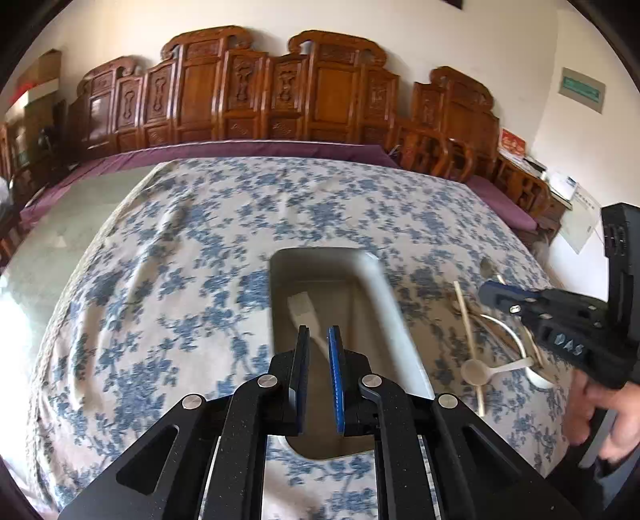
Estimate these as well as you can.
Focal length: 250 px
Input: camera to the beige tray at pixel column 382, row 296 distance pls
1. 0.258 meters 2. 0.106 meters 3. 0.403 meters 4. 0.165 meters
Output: 1
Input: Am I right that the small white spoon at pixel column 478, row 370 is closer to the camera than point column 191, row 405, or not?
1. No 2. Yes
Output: 1
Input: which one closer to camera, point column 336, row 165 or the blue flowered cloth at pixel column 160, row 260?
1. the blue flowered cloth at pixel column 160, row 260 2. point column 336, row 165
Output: 1
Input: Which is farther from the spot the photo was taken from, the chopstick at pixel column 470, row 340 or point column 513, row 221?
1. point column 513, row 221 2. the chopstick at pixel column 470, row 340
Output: 1
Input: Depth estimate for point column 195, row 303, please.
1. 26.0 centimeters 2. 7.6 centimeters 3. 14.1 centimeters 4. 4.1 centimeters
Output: 1
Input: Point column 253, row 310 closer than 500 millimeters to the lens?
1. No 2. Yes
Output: 2
